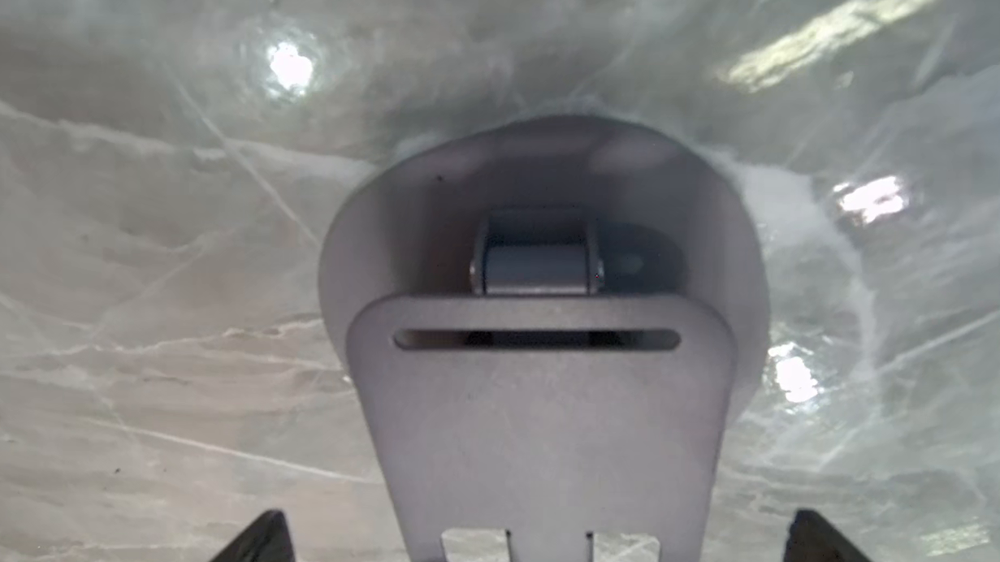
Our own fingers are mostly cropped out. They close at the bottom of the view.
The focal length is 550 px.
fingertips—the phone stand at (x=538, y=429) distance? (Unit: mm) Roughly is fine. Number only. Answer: 19
